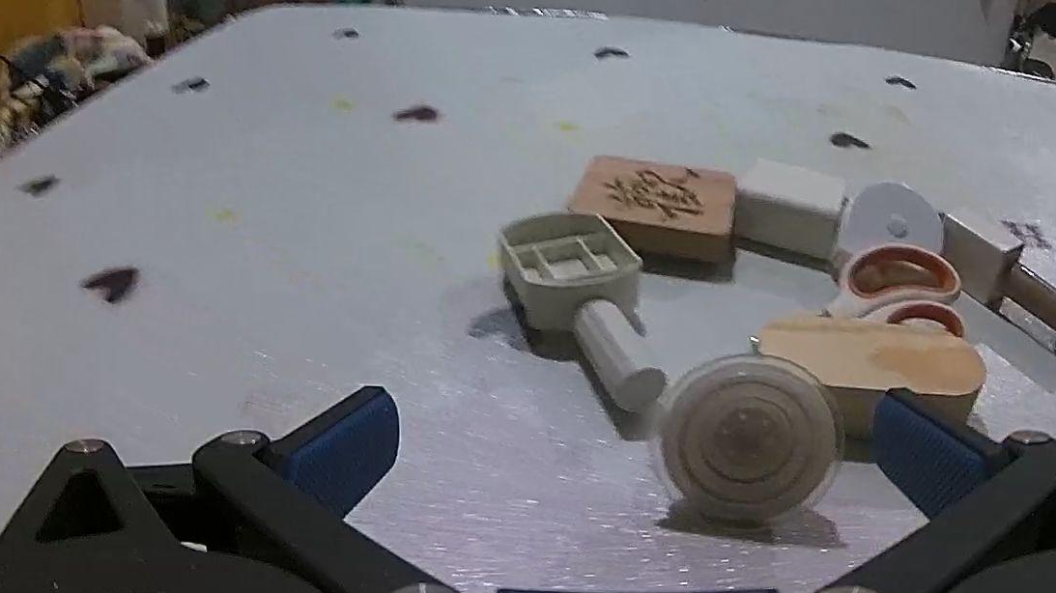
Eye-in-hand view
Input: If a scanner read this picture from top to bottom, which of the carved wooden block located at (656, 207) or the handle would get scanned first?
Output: the carved wooden block
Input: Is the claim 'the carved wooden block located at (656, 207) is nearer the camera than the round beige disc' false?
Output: yes
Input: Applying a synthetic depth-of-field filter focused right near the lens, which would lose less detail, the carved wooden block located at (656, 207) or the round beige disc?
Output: the round beige disc
